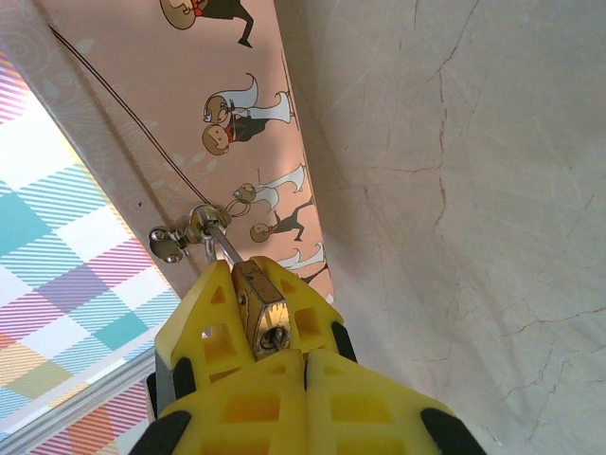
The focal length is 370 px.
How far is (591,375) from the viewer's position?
12.4 centimetres

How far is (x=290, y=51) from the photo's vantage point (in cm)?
18.5

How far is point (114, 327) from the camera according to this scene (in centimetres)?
77.6

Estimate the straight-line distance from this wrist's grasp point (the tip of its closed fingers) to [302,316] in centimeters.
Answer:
3.9

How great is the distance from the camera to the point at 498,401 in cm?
18.4

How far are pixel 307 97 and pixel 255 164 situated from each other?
0.177 feet

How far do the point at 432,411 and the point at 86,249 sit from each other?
688 millimetres

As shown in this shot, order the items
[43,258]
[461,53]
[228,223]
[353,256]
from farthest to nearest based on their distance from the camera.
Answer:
[43,258]
[353,256]
[228,223]
[461,53]

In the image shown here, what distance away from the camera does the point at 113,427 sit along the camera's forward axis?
0.80m

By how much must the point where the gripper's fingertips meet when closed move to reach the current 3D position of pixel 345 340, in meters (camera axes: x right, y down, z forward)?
(0.015, 0.004, 0.038)

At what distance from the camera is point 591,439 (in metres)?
0.14

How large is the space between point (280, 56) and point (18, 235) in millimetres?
585

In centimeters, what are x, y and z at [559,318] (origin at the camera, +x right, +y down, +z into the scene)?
(8.7, 3.0, 12.3)

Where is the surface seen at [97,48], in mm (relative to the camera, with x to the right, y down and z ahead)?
(-65, -58, 119)

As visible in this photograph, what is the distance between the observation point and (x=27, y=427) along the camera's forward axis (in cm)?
80.2

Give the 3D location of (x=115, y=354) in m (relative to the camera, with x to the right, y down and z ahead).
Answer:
(-0.408, 0.279, 0.825)

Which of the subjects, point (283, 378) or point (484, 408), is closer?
point (283, 378)

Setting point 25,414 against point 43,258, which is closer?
point 43,258

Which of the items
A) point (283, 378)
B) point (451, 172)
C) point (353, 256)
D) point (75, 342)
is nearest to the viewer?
point (283, 378)

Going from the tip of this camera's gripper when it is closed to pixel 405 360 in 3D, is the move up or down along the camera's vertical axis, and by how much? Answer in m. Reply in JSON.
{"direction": "down", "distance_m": 0.060}

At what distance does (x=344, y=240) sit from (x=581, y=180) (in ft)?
0.54

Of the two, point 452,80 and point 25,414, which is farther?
point 25,414

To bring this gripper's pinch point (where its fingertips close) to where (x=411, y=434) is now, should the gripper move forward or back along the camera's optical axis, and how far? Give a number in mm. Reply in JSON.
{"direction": "back", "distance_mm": 36}

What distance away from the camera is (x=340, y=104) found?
17.1 cm

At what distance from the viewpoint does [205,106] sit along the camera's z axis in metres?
0.14

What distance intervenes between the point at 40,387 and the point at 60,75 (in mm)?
874

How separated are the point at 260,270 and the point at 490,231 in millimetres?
81
